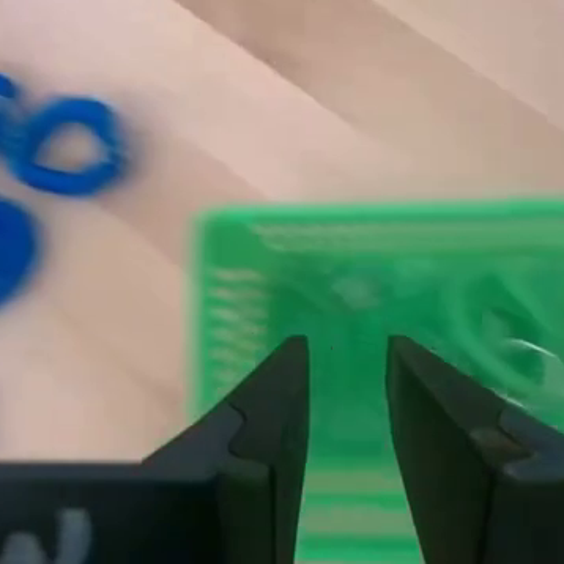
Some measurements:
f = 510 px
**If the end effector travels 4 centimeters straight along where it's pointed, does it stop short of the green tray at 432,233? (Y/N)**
Y

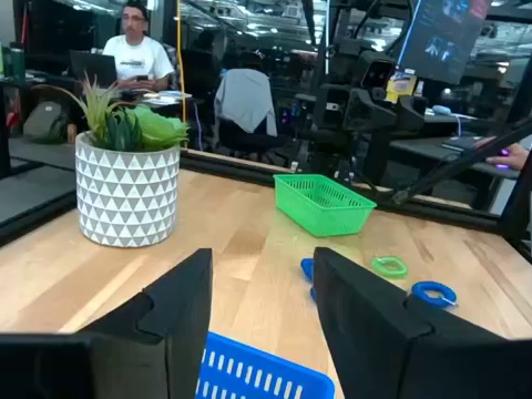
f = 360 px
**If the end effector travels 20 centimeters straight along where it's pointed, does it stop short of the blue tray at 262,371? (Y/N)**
N

